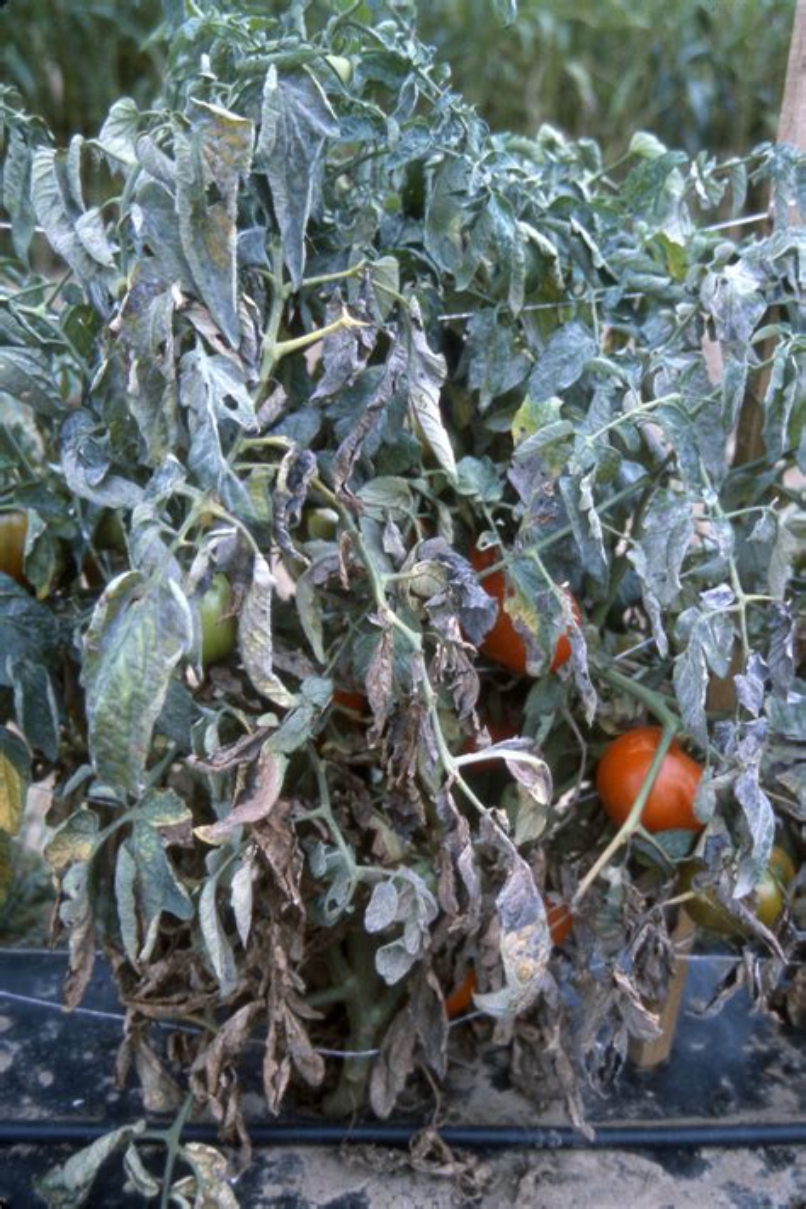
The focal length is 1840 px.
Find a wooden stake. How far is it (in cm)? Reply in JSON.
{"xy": [670, 1005], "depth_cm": 130.2}
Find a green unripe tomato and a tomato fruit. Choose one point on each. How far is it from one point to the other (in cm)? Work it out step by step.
Green unripe tomato: at (762, 896), depth ≈ 117.3 cm
Tomato fruit: at (504, 626), depth ≈ 110.1 cm
Gap in the image plane ≈ 24.2 cm
Depth gap = 117.3 - 110.1 = 7.2 cm
Total distance = √(gap in the image plane² + depth gap²) = √(24.2² + 7.2²) = 25.2 cm
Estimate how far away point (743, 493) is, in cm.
114.7
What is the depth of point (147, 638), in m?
0.84
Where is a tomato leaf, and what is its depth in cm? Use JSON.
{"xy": [131, 672], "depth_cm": 83.4}
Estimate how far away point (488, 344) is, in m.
1.09
